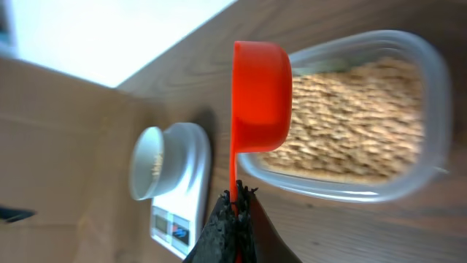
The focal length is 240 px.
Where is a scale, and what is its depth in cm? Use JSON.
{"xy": [177, 192], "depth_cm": 39.2}
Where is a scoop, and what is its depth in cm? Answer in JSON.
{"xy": [261, 71], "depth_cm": 10.5}
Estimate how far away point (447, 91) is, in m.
0.19
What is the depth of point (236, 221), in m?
0.08
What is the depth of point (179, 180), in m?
0.38
